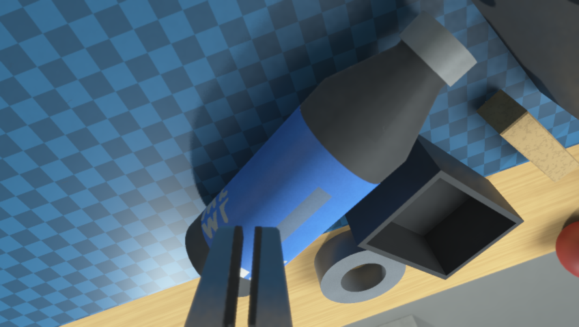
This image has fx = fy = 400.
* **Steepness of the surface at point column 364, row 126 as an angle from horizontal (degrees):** 39
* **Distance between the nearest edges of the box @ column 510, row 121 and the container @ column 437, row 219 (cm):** 2.6
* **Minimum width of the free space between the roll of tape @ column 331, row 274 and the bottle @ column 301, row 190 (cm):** 4.7
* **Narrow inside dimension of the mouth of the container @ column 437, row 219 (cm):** 5.4
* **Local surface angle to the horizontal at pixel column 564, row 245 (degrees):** 77
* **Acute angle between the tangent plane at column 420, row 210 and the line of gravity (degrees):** 90
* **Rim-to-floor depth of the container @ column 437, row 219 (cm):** 3.3
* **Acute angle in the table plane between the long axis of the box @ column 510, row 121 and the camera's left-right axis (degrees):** 39
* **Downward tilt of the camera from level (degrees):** 50
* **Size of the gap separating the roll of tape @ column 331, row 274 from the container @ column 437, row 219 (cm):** 0.7
